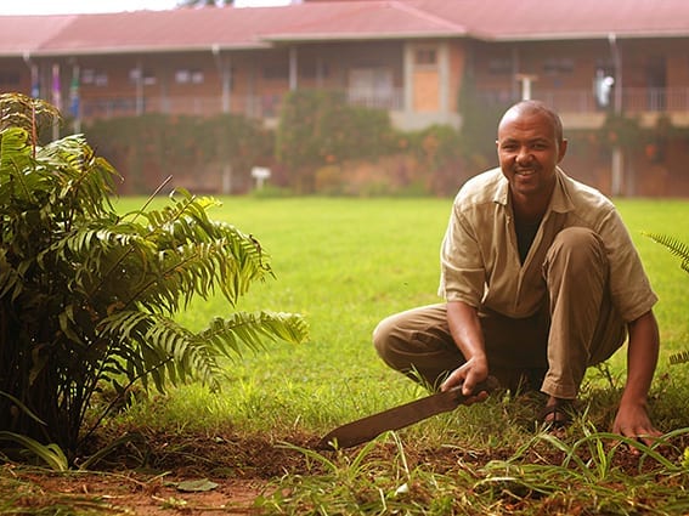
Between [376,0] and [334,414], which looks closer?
[334,414]

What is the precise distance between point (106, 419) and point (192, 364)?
103 cm

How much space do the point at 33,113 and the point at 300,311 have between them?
4509 mm

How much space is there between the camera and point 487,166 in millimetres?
29613

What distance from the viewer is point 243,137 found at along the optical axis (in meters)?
30.8

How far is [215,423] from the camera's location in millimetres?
4233

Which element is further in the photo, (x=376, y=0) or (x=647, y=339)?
(x=376, y=0)

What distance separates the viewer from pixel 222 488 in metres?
3.36

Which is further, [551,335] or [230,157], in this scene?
[230,157]

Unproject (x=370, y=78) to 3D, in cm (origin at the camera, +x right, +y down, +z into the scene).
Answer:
(72, -505, 3221)

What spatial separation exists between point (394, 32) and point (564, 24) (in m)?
4.42

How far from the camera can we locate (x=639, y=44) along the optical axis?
99.9 ft

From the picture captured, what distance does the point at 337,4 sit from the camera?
109 feet

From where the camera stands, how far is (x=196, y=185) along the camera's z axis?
31.4 m

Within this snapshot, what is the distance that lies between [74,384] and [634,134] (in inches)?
1073

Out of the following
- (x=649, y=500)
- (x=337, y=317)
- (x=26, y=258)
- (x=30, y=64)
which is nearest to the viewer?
(x=649, y=500)

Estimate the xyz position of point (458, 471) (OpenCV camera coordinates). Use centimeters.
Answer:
(32, 59, 316)

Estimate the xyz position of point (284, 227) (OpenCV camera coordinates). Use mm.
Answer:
(-846, -432, 16340)

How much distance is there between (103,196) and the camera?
376cm

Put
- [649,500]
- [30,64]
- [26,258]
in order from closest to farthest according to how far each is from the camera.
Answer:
[649,500] → [26,258] → [30,64]

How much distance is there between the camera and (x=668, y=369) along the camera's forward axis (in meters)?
5.37

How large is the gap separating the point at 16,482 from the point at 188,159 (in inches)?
1113

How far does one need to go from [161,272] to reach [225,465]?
0.66 metres
